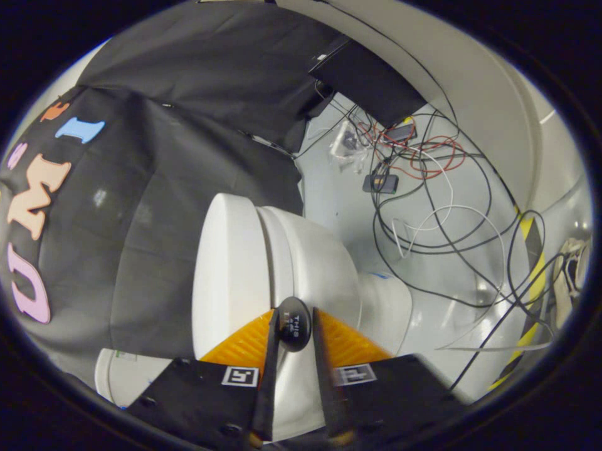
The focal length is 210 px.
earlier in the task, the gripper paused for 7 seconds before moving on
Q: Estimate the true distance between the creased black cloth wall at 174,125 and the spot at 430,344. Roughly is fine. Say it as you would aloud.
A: one hundred thirty-four centimetres
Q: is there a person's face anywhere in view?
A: no, no face in view
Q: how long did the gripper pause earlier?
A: 7 seconds
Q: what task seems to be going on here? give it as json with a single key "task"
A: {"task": "holding a small dark oval object between the gripper fingers near a large white rounded object"}
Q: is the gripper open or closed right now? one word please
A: closed
